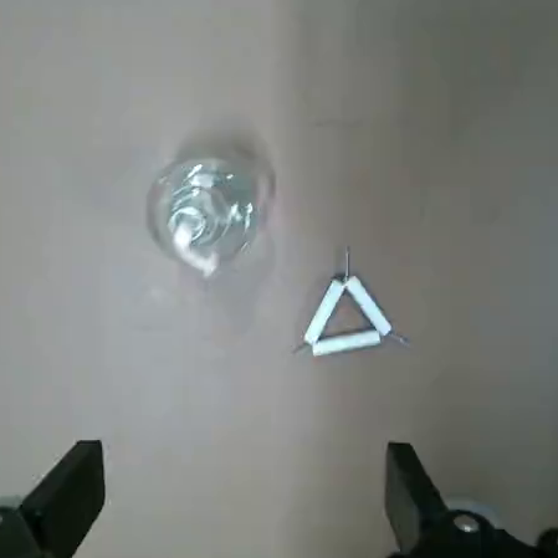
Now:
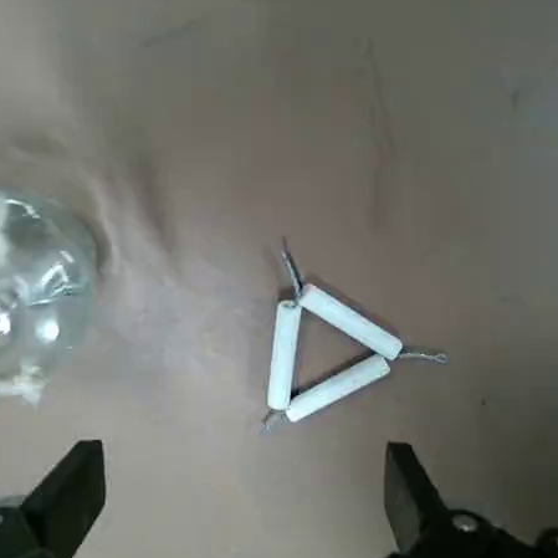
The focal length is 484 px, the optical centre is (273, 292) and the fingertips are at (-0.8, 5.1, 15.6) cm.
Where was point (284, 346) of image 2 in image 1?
[327, 305]
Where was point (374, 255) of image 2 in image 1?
[393, 272]
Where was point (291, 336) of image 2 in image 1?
[332, 301]
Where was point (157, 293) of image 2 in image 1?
[272, 253]
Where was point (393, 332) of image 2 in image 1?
[388, 320]
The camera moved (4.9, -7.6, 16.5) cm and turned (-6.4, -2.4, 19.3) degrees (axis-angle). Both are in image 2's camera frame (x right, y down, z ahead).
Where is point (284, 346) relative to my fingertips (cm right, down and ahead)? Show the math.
Same point in image 1: (327, 305)
Lens distortion: small
Without the rotation = (327, 305) rotated by (6.4, 2.4, -19.3) degrees = (340, 230)
Disparity in y = 230 - 346 = -116 px
Pixels from centre = 230 - 292 = -62 px
Depth = (focal length · move down - pixels from centre · move ahead) / disparity = (484 · (-7.6) - (-62) · 16.5) / (-116) = (-3678.4 - (-1023)) / (-116) = -2655.4 / (-116) = 22.9 cm
Right of the camera = (x - centre x) · depth / focal length = (284 - 273) · 22.9 / 484 = 0.5 cm
Down from the camera = (y - centre y) · depth / focal length = (346 - 292) · 22.9 / 484 = 2.6 cm
From the fingertips = (right, down, depth) - fingertips = (0.5, 2.6, 22.9) - (-0.8, 5.1, 15.6) = (1.3, -2.5, 7.3) cm
Would closing now pinch that exact spot? no
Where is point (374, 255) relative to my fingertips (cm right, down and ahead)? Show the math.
Same point in image 1: (393, 272)
Lens distortion: small
Without the rotation = (393, 272) rotated by (6.4, 2.4, -19.3) degrees = (393, 175)
Disparity in y = 175 - 255 = -80 px
Pixels from centre = 175 - 292 = -117 px
Depth = (focal length · move down - pixels from centre · move ahead) / disparity = (484 · (-7.6) - (-117) · 16.5) / (-80) = (-3678.4 - (-1930.5)) / (-80) = -1747.9 / (-80) = 21.8 cm
Right of the camera = (x - centre x) · depth / focal length = (374 - 273) · 21.8 / 484 = 4.5 cm
Down from the camera = (y - centre y) · depth / focal length = (255 - 292) · 21.8 / 484 = -1.7 cm
From the fingertips = (right, down, depth) - fingertips = (4.5, -1.7, 21.8) - (-0.8, 5.1, 15.6) = (5.3, -6.8, 6.2) cm
Would closing now pinch that exact spot? no
